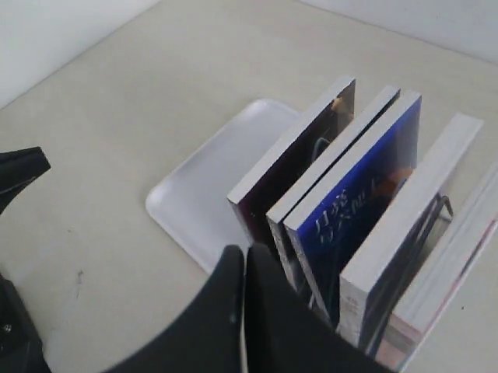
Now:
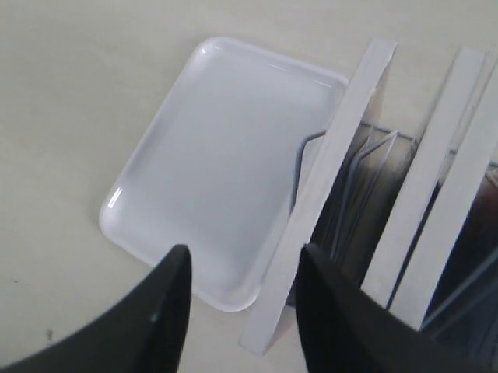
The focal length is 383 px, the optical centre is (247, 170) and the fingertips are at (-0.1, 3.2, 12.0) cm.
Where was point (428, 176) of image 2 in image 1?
[350, 136]
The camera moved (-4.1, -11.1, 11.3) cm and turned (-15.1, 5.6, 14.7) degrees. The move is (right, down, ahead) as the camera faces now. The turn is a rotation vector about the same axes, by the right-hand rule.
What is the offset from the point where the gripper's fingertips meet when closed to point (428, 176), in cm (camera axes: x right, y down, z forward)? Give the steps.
Match in image 1: (350, 136)
Lens distortion: small
Corrected for the turn = (350, 136) rotated by (15.1, -5.6, -14.7) degrees = (291, 10)
Disparity in y = 10 - 176 = -166 px
Pixels from centre = 10 - 170 = -160 px
Depth = (focal length * move down - pixels from centre * move ahead) / disparity = (383 * (-11.1) - (-160) * 11.3) / (-166) = (-4251.3 - (-1808)) / (-166) = -2443.3 / (-166) = 14.7 cm
Right of the camera = (x - centre x) * depth / focal length = (428 - 247) * 14.7 / 383 = 6.9 cm
Down from the camera = (y - centre y) * depth / focal length = (176 - 170) * 14.7 / 383 = 0.2 cm
From the fingertips = (right, down, depth) - fingertips = (6.9, 0.2, 14.7) - (-0.1, 3.2, 12.0) = (7.0, -3.0, 2.7) cm
Between the fingers? no
